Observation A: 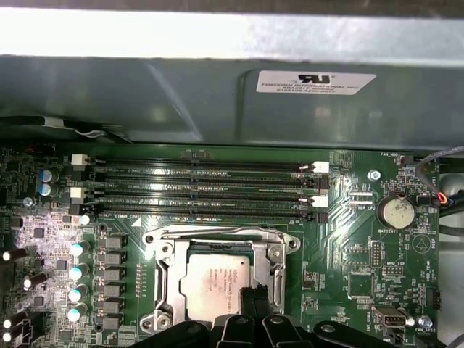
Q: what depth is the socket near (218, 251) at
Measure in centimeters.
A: 18.4 centimetres from the camera.
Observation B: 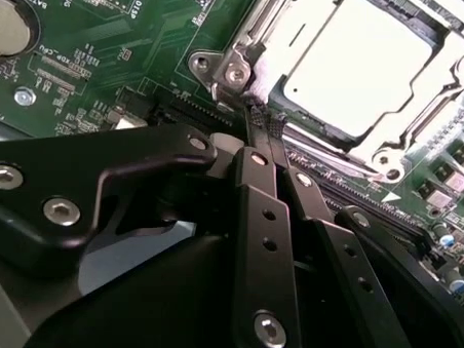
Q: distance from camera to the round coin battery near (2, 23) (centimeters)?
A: It's roughly 13.3 centimetres from the lens.
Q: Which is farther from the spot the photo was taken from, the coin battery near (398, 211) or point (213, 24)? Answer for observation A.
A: It's the coin battery near (398, 211).
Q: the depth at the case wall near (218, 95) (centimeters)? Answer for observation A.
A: Somewhere near 9.2 centimetres.
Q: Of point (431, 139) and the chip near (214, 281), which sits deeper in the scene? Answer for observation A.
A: The chip near (214, 281) is the more distant one.
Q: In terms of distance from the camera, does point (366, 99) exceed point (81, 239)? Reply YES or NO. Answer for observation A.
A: NO.
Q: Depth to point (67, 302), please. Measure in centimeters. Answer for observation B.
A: About 6.9 centimetres.
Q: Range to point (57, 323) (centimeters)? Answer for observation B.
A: 6.2 centimetres or so.
